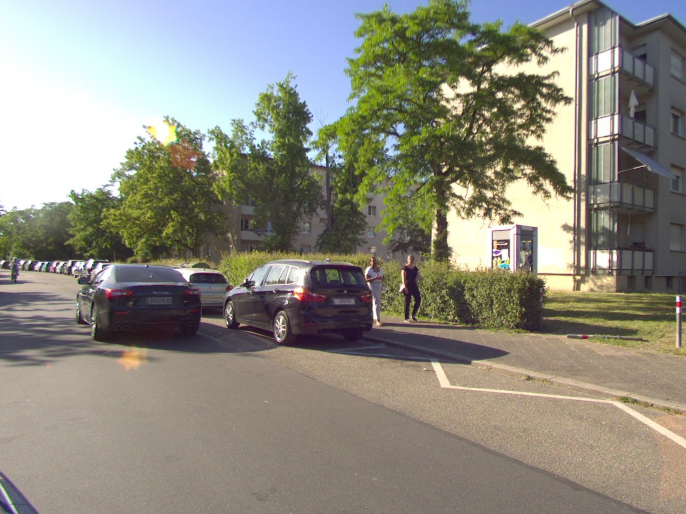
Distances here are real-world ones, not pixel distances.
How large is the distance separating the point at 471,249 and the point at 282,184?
23.5 m

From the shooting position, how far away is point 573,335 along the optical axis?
9142 mm

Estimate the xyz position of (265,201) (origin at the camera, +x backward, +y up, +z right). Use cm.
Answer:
(-4416, 511, -730)

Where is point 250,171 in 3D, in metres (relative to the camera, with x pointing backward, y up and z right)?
(-44.66, 7.90, -8.78)

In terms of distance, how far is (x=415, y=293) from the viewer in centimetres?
1177

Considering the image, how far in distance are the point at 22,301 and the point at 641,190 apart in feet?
84.6

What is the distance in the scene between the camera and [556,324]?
10665 mm

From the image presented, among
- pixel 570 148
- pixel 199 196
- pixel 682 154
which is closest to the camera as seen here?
pixel 570 148

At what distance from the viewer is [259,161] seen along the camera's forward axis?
4498cm

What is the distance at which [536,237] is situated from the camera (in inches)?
495

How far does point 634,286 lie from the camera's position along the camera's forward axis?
1885 centimetres

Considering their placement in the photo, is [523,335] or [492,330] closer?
[523,335]

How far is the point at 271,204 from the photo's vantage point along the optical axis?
4387 cm

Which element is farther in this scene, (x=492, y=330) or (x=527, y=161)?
(x=527, y=161)

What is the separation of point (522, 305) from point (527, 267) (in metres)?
3.08

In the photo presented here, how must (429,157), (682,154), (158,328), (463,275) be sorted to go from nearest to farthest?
(158,328), (463,275), (429,157), (682,154)

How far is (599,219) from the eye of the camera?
60.5 feet

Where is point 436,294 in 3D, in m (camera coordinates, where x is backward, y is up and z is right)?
(-12.06, -0.94, 2.47)

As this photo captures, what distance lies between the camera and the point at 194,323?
7958mm

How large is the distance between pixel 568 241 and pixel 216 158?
1313 inches

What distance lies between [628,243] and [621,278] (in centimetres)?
385

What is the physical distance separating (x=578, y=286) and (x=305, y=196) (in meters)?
29.1

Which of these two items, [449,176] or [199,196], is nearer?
[449,176]
